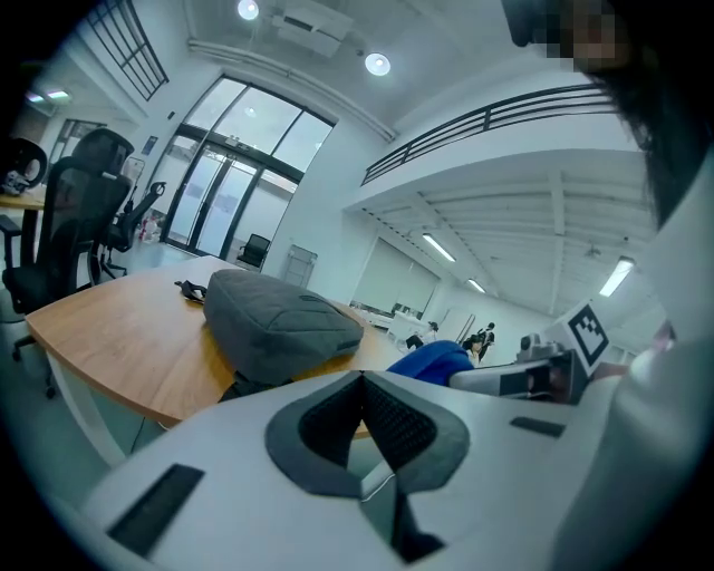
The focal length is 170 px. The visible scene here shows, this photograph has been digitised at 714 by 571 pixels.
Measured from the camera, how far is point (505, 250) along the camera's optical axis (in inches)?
104.26

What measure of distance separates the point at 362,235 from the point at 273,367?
4369 mm

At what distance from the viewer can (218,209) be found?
2948 mm

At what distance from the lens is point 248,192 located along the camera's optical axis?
3154 mm

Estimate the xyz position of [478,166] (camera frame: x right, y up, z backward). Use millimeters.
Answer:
(1109, 1125, -1177)

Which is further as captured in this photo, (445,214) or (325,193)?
(325,193)

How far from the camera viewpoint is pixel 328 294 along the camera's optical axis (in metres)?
4.288

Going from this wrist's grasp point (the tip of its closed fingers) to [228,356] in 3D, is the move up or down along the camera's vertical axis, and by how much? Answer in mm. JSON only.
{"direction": "down", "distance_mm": 67}

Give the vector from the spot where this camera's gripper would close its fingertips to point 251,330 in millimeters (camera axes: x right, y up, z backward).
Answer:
(-163, -10, -105)

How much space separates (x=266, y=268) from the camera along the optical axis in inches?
136.97

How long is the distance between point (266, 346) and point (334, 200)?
4.231 m

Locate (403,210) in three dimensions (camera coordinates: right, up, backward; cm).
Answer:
(91.6, 159.5, -325.2)

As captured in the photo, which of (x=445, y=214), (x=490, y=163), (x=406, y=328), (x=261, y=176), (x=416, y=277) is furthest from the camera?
(x=416, y=277)

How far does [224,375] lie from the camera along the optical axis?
219 mm

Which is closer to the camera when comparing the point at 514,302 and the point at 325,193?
the point at 325,193

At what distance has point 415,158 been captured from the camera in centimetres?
203.6

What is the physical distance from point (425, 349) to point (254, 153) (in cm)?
488.8

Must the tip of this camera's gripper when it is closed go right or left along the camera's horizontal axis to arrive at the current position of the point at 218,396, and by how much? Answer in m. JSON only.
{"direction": "left", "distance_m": 0.216}

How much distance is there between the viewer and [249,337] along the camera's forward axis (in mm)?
215

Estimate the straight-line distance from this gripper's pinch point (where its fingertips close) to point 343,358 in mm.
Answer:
398

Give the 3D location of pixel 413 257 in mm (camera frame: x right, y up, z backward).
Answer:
(1751, 969, -5243)

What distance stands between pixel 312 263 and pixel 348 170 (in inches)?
100.30

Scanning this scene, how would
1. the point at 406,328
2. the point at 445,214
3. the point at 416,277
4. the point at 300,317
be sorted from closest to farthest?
the point at 300,317 → the point at 445,214 → the point at 406,328 → the point at 416,277

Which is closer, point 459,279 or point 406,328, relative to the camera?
point 406,328

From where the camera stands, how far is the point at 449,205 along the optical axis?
239.9 centimetres

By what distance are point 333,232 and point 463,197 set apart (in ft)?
9.498

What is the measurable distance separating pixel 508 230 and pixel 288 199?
14.817 ft
